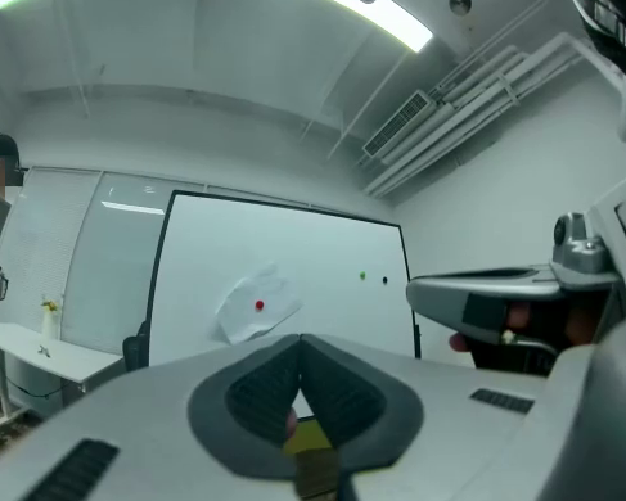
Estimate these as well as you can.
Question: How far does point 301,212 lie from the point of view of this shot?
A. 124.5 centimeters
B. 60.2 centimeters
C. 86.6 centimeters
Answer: C. 86.6 centimeters

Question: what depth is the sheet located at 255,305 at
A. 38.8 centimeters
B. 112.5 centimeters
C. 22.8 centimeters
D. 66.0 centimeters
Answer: D. 66.0 centimeters

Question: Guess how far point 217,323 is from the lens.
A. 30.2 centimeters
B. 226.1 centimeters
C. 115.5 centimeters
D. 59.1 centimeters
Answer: D. 59.1 centimeters

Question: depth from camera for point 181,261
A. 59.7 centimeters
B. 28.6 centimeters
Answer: A. 59.7 centimeters

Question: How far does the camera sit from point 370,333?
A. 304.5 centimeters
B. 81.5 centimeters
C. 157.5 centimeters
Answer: B. 81.5 centimeters

